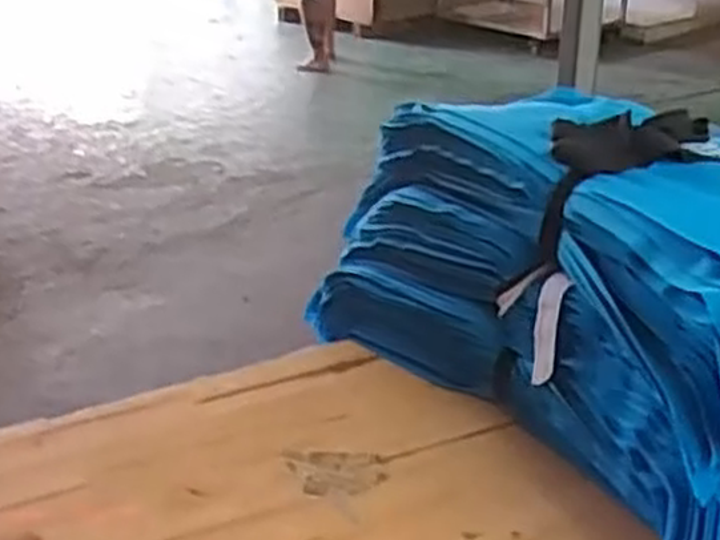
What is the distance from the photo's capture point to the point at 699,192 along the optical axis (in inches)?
29.95

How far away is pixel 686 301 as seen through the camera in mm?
658

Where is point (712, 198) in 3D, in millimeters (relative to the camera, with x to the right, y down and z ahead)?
(268, -54, 748)

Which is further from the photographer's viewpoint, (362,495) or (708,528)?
(362,495)

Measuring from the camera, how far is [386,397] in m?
0.944

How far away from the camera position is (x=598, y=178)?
2.574 feet

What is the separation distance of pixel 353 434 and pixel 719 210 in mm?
368

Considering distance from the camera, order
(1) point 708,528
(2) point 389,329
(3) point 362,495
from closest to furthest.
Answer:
(1) point 708,528
(3) point 362,495
(2) point 389,329

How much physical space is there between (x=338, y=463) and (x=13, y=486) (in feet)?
0.897

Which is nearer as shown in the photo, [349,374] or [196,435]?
[196,435]

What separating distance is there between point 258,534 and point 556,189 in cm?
36.7

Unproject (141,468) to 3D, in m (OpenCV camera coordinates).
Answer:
(-0.187, 0.170, 0.844)

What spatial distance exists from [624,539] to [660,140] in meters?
0.329

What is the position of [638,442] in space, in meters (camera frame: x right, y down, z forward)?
(0.203, 0.126, 0.712)

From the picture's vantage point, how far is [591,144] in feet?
2.712

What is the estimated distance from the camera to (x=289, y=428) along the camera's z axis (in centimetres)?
89.3

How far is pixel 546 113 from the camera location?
0.908 metres

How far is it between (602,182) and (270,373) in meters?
0.397

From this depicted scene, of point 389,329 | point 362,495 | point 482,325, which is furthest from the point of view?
point 389,329

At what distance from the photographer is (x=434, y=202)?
0.957 metres

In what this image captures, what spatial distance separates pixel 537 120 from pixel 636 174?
136 mm

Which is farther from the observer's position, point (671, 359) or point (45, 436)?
point (45, 436)

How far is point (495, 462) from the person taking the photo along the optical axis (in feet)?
2.784
